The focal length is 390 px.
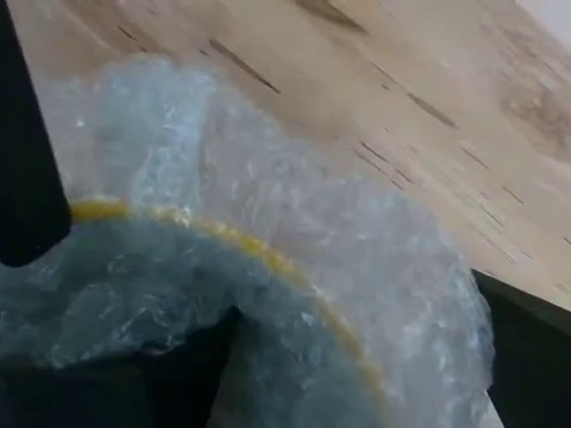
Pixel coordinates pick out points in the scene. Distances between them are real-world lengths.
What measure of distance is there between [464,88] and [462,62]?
0.037 ft

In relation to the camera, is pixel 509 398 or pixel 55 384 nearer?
pixel 55 384

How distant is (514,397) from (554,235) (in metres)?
0.101

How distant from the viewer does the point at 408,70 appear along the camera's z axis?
15.8 centimetres

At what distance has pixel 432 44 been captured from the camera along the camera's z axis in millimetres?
159

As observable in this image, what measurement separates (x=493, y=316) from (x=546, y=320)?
0.046ft

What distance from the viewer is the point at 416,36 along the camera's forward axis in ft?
0.522

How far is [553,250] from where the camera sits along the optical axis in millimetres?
150

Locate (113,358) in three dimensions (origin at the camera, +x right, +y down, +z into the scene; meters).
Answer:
(-0.026, 0.022, 0.060)

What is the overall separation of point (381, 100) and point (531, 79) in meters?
0.066

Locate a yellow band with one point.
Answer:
(250,244)

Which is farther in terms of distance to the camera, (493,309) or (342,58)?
(342,58)

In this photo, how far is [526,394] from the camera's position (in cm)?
7.3

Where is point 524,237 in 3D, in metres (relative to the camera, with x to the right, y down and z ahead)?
(0.097, 0.009, 0.151)

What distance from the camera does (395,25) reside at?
160 mm

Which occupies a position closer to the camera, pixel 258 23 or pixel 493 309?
pixel 493 309

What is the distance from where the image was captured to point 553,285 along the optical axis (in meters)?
0.149

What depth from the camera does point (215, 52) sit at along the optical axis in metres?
0.159
